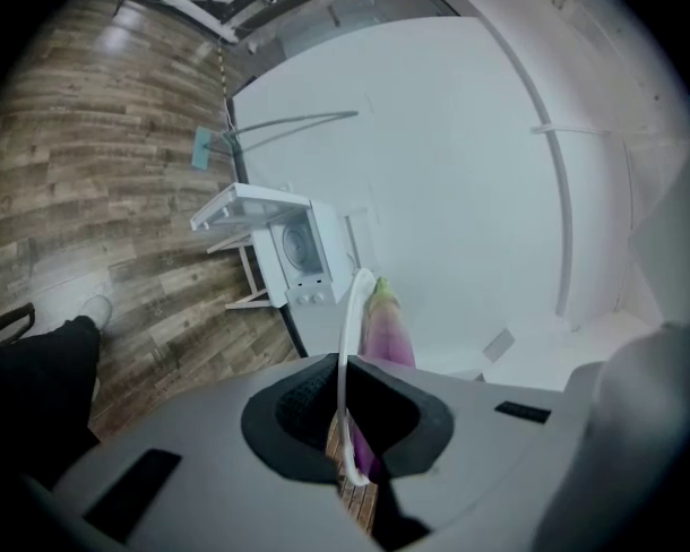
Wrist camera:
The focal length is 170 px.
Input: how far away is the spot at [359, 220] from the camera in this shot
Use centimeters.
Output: 90.6 centimeters
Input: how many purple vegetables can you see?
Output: there's just one.
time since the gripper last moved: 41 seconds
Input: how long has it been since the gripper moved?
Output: it's been 41 seconds.
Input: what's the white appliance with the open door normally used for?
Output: heating up food
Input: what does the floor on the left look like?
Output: it has a brown wood plank pattern.
